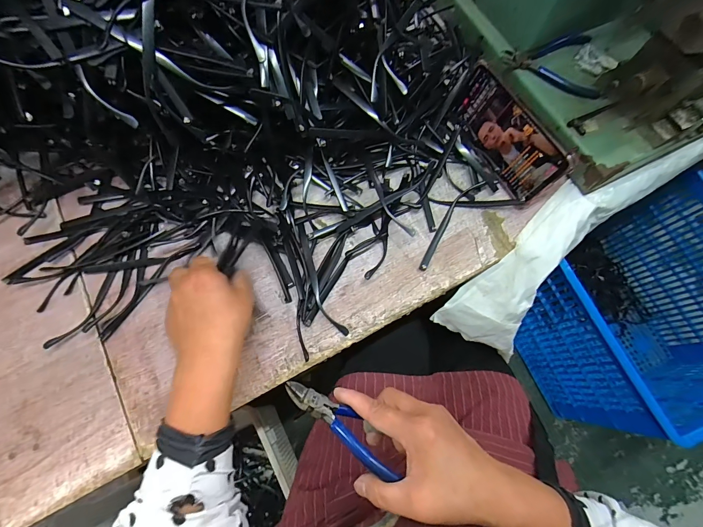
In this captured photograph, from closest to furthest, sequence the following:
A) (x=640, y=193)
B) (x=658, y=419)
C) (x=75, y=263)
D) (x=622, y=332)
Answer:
(x=75, y=263)
(x=640, y=193)
(x=658, y=419)
(x=622, y=332)

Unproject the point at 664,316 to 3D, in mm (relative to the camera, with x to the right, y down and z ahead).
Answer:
(1008, 172, 1098)

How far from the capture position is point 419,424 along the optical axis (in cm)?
25.1

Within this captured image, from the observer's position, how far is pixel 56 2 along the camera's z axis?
0.275m

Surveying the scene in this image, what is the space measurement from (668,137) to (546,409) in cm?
93.3

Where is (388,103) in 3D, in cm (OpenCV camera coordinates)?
(3.9, -16.9, 36.1)

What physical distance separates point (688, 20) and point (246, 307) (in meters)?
0.470

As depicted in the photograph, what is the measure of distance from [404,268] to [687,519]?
1.292 metres

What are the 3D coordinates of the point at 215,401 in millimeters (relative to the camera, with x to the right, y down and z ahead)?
(-107, 109, 268)

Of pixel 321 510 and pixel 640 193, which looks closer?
pixel 321 510

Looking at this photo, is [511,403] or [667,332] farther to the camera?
[667,332]

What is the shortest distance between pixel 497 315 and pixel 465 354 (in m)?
0.109

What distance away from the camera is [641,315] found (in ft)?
3.788

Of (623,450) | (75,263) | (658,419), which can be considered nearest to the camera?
(75,263)

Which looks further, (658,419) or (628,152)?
(658,419)

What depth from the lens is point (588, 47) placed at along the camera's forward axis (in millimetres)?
446

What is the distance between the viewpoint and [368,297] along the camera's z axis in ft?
1.242

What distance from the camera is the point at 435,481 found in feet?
0.773

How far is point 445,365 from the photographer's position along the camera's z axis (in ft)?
1.651

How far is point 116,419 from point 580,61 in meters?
0.680

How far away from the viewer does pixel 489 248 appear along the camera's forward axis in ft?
1.318

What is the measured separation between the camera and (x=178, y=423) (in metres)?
0.259

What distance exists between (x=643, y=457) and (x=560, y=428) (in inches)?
9.47
